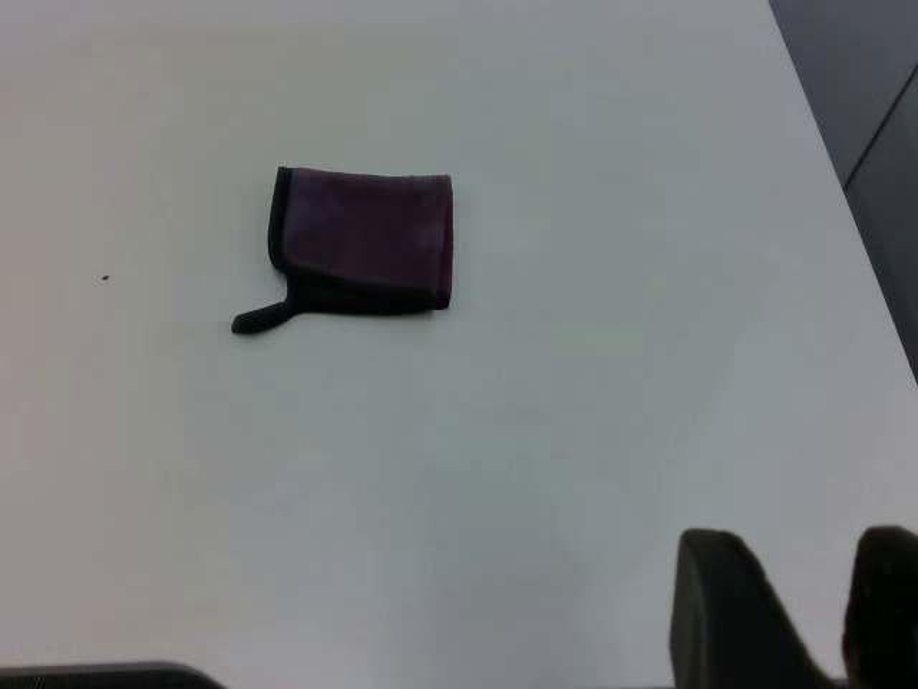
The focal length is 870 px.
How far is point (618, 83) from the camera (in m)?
0.690
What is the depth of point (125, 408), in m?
0.515
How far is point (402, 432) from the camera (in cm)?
51.8
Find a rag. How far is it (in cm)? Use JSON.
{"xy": [362, 240], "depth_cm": 57.5}
